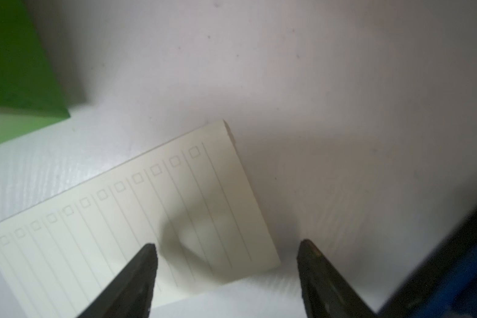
For alignment with the blue-and-black stapler at pixel (464, 260), would you move the gripper left or right?

Right.

For alignment with the loose receipt at pixel (131, 229), would you move the gripper left or right?

Left.

How far ahead of the fingertips, along the gripper's axis, is the loose receipt at pixel (131, 229), in centimeters?

Approximately 1.0 cm.

